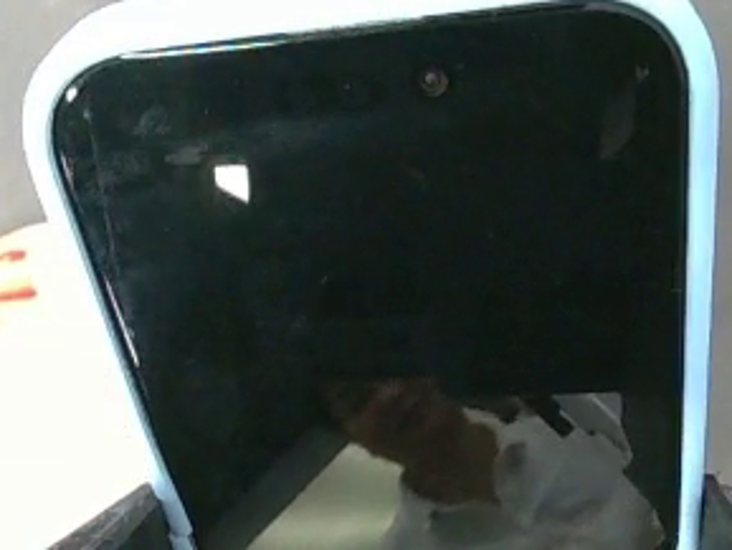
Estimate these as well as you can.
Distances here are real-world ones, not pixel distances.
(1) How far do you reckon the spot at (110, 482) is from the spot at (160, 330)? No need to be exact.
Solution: The segment joining the spot at (110, 482) and the spot at (160, 330) has a length of 291 mm.
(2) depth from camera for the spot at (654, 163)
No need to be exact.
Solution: The distance from the camera to the spot at (654, 163) comes out to 110 mm.
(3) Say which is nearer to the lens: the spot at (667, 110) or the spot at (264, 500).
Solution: Of the two, the spot at (667, 110) and the spot at (264, 500), the one nearest the camera is the spot at (667, 110).
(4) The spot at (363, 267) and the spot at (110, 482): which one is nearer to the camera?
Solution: Comparing the spot at (363, 267) with the spot at (110, 482), the nearer to the camera is the spot at (363, 267).
